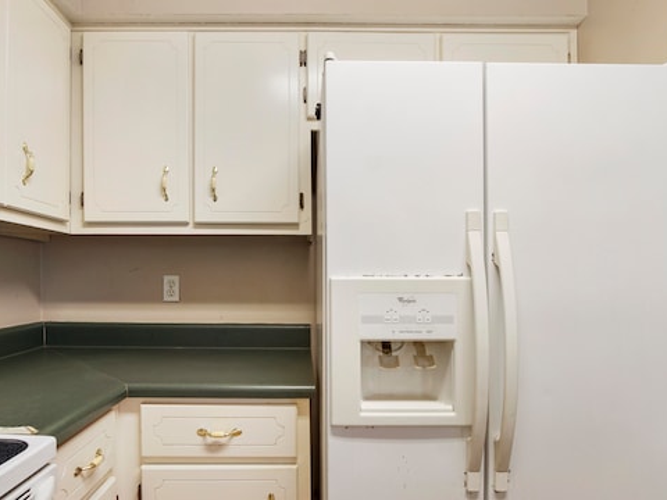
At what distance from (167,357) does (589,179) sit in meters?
1.47

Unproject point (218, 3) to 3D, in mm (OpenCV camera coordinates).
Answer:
(-426, -912, 1493)

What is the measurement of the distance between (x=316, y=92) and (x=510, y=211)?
82 cm

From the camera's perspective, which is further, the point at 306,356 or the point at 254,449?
the point at 306,356

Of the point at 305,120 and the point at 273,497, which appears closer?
the point at 273,497

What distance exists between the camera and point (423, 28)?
60.0 inches

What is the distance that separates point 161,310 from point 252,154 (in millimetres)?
797

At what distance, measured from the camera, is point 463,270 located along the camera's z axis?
1048 mm

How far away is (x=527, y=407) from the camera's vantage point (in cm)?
104

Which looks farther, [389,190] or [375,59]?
[375,59]

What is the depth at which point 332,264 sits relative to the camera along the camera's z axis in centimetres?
103

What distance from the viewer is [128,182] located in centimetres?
144

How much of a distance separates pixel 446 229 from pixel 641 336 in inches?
21.7

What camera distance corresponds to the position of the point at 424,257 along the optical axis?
3.42ft

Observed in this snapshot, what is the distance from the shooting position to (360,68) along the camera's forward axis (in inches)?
40.9

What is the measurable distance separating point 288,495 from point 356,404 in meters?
0.41

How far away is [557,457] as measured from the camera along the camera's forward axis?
41.4 inches

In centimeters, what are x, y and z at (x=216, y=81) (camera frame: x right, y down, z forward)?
(-43, -61, 146)

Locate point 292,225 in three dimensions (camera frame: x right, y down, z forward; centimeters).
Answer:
(-15, -9, 150)

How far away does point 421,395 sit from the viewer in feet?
3.56

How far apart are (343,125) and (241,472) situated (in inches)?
39.4
